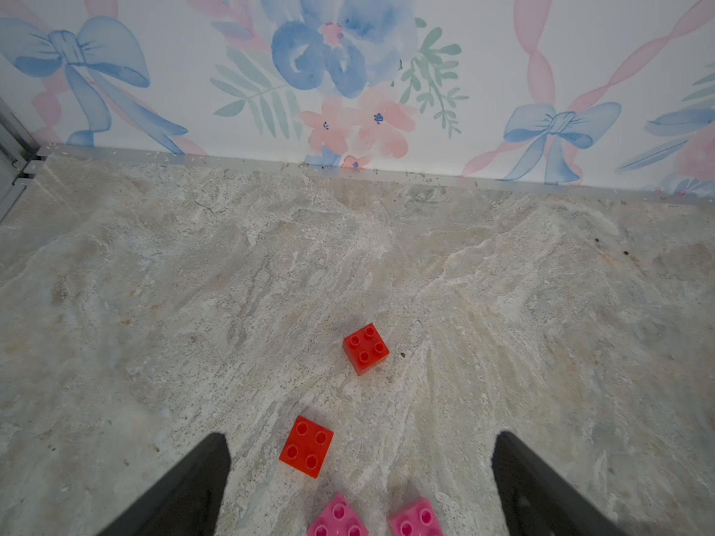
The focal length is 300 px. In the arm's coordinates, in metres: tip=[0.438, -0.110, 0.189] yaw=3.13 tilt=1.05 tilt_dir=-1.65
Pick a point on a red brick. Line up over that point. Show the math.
Red brick: at (305, 445)
Where the gripper would land: (336, 467)
Gap right in the image: about -0.024 m
Gap up in the image: about 0.013 m
Image right, in the arm's axes = (cos(yaw), sin(yaw)) = (cos(3.13), sin(3.13)) = (-1.000, 0.012)
Image up, in the arm's axes = (-sin(yaw), cos(yaw)) = (-0.012, -1.000)
Move = gap right * image right + gap up * image up = -0.024 * (-1.000, 0.012) + 0.013 * (-0.012, -1.000) = (0.024, -0.013) m
New position = tip + move = (0.438, -0.110) + (0.024, -0.013) = (0.462, -0.123) m
Distance to move = sqrt(0.024^2 + (-0.013)^2) = 0.027 m
Lined up already (within 0.02 m)? 0.027 >= 0.02, so no
